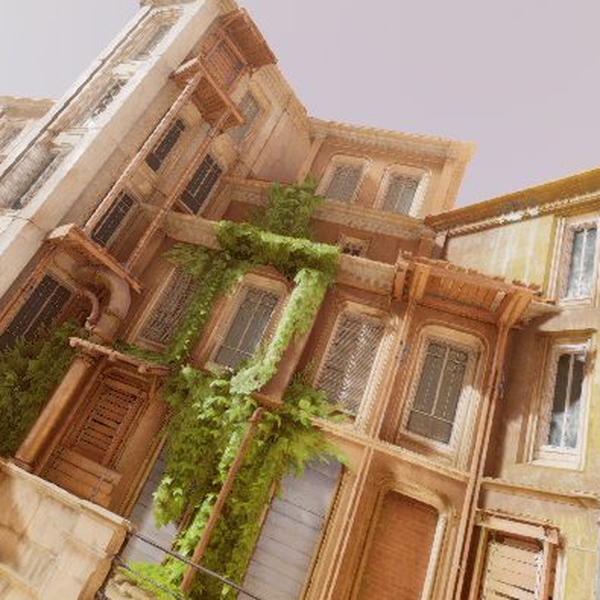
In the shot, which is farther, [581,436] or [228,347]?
[228,347]

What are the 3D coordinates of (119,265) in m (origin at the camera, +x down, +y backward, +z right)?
(-1.00, -13.10, -5.12)

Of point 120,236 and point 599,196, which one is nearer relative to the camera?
point 599,196

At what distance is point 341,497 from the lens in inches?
434

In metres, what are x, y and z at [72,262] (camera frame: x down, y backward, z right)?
(-1.15, -13.80, -6.86)

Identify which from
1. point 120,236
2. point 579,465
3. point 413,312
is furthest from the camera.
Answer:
point 120,236

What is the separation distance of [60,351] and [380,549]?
30.3 feet

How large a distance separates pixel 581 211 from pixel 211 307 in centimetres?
1024

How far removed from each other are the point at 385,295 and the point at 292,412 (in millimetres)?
4159

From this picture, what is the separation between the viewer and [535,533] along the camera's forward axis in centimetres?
968

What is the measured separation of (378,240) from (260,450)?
9.10m

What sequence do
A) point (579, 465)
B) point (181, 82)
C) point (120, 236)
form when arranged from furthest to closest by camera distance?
point (181, 82) → point (120, 236) → point (579, 465)

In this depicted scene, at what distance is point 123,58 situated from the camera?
17.4 m

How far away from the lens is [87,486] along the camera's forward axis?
36.4 ft

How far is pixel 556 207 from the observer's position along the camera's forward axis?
14.2 metres

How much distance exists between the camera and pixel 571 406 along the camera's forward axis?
37.4 ft

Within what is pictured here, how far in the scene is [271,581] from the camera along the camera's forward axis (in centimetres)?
1034

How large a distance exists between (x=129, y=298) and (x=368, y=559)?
28.3 feet

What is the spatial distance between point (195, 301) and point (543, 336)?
8.85 metres

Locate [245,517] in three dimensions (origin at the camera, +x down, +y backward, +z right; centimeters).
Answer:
(471, -1064, -125)

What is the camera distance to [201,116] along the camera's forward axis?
17916 millimetres

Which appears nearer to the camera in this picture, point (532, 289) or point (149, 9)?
point (532, 289)

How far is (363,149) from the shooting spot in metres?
19.7
